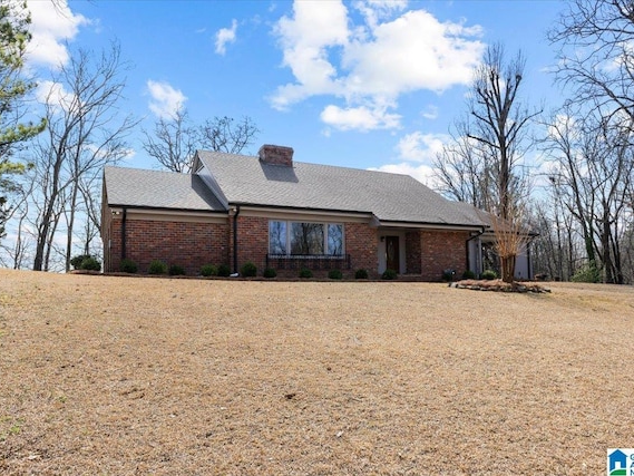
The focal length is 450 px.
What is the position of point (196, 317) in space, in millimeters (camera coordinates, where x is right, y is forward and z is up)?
(-1853, 6939, -1219)

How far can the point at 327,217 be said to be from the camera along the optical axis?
54.9 ft

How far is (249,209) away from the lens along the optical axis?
1537 centimetres

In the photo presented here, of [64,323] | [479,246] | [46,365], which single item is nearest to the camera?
[46,365]

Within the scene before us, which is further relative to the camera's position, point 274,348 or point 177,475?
point 274,348

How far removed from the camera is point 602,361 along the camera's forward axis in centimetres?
557

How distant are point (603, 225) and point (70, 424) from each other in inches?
1346

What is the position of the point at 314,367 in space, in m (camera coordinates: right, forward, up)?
(-0.02, 4.88, -1.40)

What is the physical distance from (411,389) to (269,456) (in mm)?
1728

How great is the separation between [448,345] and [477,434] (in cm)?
254

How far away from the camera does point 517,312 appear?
353 inches

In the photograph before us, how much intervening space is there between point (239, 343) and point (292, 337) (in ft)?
2.51

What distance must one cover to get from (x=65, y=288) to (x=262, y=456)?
742 centimetres

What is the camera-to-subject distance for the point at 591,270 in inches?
973

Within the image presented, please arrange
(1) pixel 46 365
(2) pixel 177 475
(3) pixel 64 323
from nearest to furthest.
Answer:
(2) pixel 177 475 → (1) pixel 46 365 → (3) pixel 64 323

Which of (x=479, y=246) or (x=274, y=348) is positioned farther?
(x=479, y=246)

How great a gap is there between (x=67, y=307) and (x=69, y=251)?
78.3 ft

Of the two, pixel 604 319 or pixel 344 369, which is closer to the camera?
pixel 344 369

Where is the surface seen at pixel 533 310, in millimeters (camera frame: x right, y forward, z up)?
(4563, 9426, -1529)

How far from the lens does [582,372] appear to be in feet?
16.6

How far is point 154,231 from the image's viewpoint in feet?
48.0

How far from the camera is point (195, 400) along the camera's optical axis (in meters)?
3.99

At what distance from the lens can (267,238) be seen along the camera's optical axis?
1585 cm
